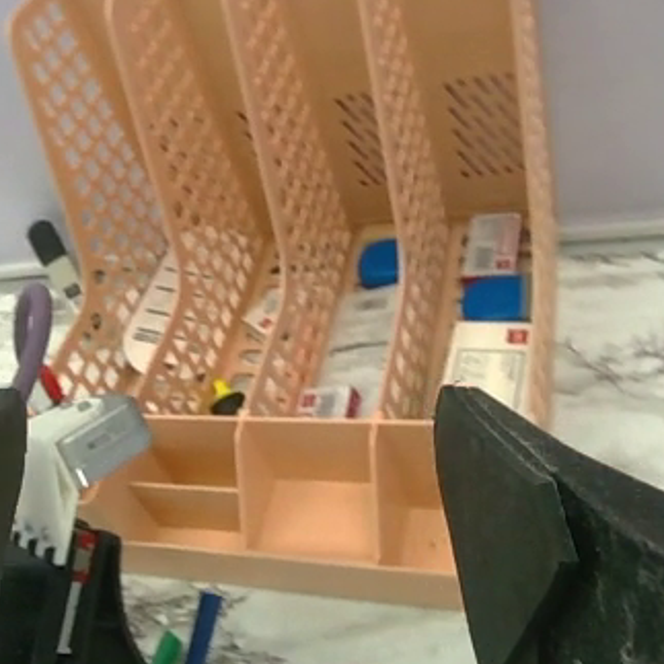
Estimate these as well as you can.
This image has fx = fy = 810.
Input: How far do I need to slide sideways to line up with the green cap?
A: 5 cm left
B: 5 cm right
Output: A
